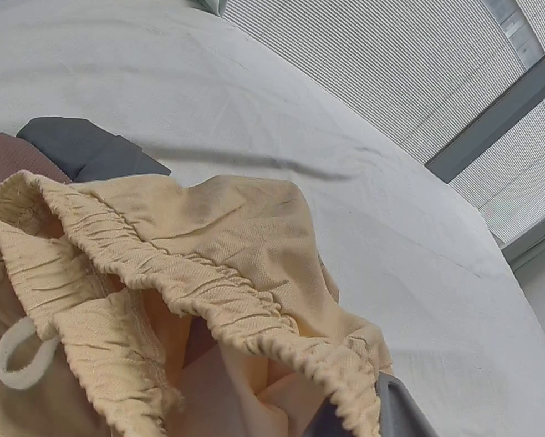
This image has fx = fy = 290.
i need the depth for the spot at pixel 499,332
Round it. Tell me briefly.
Measured from the camera, the spot at pixel 499,332 is 55 centimeters away.
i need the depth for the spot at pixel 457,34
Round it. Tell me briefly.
Measured from the camera, the spot at pixel 457,34 is 92 centimeters away.
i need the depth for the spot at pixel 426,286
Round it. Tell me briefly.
Measured from the camera, the spot at pixel 426,286 is 51 centimeters away.
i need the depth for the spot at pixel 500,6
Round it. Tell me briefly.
Measured from the camera, the spot at pixel 500,6 is 80 centimeters away.
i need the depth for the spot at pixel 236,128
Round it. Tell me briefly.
Measured from the camera, the spot at pixel 236,128 is 49 centimeters away.
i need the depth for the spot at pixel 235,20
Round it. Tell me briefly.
Measured from the camera, the spot at pixel 235,20 is 97 centimeters away.
